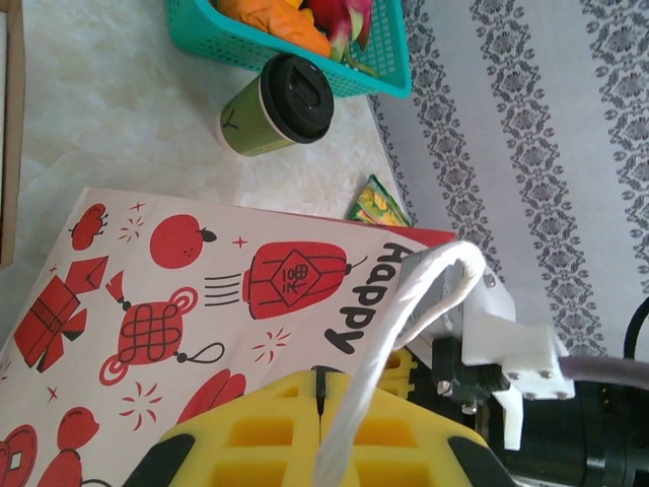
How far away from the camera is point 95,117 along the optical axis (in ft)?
1.17

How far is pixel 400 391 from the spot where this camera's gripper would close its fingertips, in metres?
0.12

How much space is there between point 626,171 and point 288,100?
50.6cm

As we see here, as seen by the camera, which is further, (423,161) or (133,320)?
(423,161)

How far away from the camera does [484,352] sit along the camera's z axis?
127 mm

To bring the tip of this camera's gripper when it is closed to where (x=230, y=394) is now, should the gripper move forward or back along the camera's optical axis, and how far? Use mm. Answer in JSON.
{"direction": "forward", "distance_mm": 52}

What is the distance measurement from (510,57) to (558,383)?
2.028ft

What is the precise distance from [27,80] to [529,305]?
0.78 metres

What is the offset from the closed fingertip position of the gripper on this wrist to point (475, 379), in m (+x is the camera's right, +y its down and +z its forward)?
(0.052, 0.011, 0.040)

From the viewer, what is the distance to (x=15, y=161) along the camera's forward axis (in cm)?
28.6

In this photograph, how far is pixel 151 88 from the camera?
15.72 inches

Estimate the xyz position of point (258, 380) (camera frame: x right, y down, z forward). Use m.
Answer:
(-0.021, 0.048, 0.141)

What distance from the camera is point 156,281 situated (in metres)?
0.20

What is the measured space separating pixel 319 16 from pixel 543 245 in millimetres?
505

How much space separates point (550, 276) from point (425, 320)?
65.2 centimetres

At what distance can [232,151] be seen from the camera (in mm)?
462

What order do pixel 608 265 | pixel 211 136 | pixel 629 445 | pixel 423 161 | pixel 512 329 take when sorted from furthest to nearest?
pixel 423 161
pixel 608 265
pixel 211 136
pixel 629 445
pixel 512 329

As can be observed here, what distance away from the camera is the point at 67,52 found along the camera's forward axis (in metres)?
0.35

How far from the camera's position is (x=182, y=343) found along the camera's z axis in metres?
0.17

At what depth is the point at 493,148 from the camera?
66.1 centimetres

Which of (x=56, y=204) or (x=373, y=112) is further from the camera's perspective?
(x=373, y=112)

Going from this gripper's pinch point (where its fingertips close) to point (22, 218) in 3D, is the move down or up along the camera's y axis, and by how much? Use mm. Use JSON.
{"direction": "up", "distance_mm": 56}

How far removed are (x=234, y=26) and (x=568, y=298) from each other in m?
0.66

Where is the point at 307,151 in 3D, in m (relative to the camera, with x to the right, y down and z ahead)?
(-0.014, -0.132, 0.553)

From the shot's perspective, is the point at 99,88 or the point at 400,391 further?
the point at 99,88

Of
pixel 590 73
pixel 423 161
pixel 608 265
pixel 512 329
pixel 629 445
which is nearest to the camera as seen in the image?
pixel 512 329

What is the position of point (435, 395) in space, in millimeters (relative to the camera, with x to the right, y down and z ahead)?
(55, 69, 185)
